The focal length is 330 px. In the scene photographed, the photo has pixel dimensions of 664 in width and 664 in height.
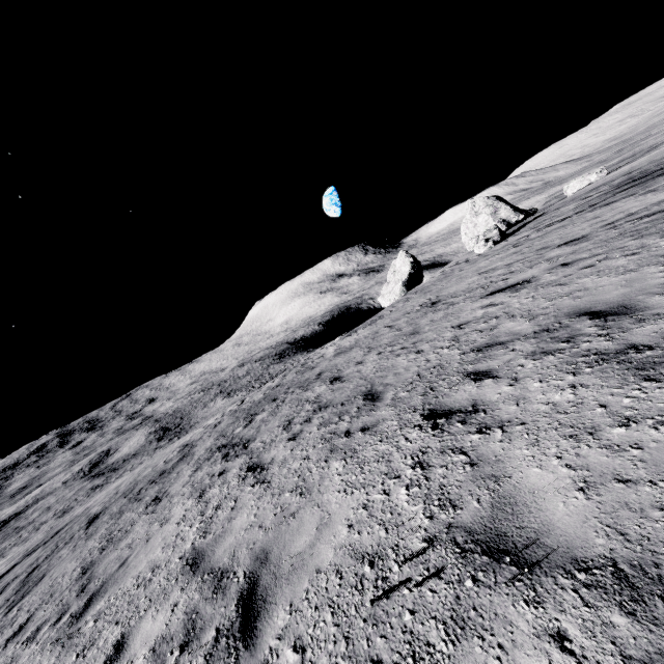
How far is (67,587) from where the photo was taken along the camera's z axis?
21.5ft

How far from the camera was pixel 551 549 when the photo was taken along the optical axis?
91.2 inches

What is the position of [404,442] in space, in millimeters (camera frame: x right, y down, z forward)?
(988, 1513, 4547)

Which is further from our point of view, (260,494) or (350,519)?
(260,494)

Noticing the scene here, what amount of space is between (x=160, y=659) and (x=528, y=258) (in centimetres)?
1291

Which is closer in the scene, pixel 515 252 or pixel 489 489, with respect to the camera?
pixel 489 489

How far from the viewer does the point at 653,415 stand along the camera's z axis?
9.26ft

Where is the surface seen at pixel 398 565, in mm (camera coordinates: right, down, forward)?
(554, 1937, 2748)

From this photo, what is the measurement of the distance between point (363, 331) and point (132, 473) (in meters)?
14.1

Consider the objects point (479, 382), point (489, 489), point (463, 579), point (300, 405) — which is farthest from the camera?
point (300, 405)

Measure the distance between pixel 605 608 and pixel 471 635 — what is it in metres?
0.79

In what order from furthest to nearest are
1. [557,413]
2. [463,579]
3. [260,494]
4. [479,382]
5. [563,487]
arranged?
[260,494]
[479,382]
[557,413]
[563,487]
[463,579]

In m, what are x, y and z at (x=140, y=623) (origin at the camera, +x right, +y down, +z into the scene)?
(-2.36, 3.58, 4.09)

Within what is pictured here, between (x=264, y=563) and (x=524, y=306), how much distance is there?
652 centimetres

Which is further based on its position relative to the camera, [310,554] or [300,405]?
[300,405]

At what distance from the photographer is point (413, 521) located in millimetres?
3219

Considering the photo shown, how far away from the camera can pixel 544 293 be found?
6.98m

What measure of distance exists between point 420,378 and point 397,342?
398cm

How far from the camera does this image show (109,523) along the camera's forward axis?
366 inches

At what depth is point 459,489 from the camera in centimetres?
327

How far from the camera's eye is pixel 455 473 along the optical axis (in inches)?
137

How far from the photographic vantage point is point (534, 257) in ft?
35.6

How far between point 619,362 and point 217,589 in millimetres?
5211
